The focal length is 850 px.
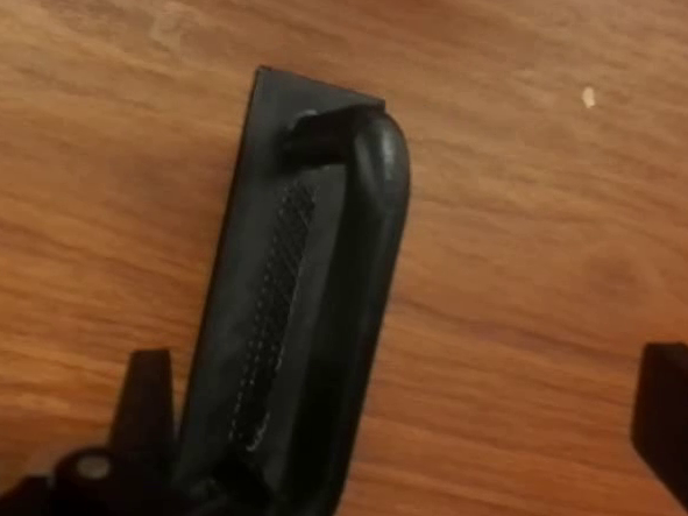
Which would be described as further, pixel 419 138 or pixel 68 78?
pixel 419 138

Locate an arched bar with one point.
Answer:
(366, 287)

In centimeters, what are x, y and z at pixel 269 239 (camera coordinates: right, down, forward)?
(-1.9, -0.5, 21.1)

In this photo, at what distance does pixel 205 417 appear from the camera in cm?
20.7

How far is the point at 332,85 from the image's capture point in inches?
8.57

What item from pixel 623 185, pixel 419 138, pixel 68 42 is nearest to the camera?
pixel 68 42

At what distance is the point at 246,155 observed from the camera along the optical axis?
0.209 meters

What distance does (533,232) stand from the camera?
0.242 m

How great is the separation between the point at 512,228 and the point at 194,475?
0.354 ft

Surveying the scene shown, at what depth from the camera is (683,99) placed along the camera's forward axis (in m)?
0.256

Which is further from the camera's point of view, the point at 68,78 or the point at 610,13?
the point at 610,13

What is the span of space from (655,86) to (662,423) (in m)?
0.125

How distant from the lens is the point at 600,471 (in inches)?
10.08

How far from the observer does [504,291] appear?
0.240 meters

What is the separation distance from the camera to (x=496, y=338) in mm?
240

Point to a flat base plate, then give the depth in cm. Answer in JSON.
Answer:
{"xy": [238, 332], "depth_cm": 20.9}

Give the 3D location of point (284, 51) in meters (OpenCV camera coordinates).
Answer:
(-0.015, -0.051, 0.213)

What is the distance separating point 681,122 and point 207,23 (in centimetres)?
13.9

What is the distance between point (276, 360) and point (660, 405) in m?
0.089
